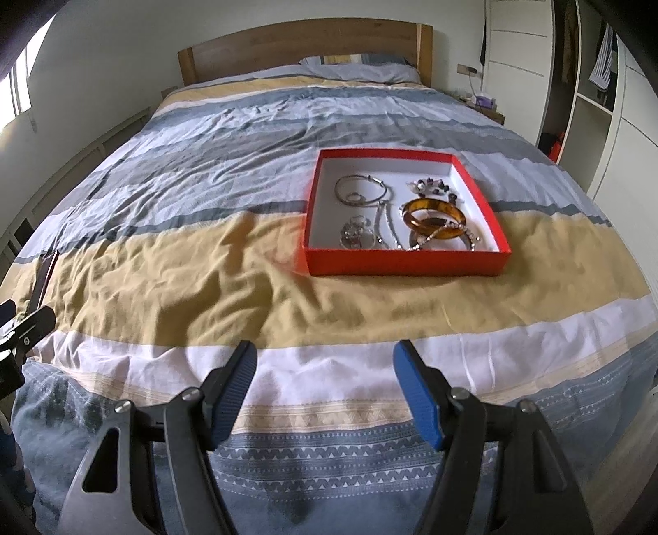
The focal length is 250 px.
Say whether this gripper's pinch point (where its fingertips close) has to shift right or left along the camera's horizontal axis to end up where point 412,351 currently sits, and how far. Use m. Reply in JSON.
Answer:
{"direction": "right", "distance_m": 0.036}

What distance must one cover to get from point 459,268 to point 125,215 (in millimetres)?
517

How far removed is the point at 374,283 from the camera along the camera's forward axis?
22.6cm

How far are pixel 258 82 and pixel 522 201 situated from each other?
4.770 feet

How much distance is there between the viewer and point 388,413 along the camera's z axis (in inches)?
5.51

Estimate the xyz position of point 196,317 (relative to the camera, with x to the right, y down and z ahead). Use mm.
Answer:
(-118, 37, 207)

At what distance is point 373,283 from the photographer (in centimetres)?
22.6

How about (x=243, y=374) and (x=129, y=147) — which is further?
(x=129, y=147)

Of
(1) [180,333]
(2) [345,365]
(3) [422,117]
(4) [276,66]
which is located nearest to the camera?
(2) [345,365]

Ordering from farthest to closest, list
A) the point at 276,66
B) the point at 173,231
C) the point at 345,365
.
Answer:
the point at 276,66 > the point at 173,231 > the point at 345,365

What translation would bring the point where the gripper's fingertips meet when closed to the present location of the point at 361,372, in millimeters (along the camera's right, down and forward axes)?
(25, 32, 43)

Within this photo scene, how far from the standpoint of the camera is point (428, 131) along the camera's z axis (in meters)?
0.480

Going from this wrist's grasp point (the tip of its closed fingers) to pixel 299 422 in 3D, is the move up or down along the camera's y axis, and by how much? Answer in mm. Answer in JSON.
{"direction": "down", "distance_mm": 60}

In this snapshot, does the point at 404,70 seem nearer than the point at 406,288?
No

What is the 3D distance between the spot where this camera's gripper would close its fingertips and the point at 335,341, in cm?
6.3

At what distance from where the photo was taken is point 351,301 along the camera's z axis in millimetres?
213

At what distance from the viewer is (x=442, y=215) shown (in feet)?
0.922

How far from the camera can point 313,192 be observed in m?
0.275

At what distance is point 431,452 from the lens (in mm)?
119

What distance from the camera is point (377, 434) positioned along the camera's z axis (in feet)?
0.432

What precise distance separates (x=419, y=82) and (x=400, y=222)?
59.64 inches

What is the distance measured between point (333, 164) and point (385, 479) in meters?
0.375

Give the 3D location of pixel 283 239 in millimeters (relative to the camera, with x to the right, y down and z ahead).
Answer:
(-46, -41, 267)

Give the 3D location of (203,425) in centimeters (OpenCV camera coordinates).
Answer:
(-3.7, 4.5, 6.1)

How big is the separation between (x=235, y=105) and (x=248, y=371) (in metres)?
1.181

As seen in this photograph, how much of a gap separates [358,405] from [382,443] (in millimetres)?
31

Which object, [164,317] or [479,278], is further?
[479,278]
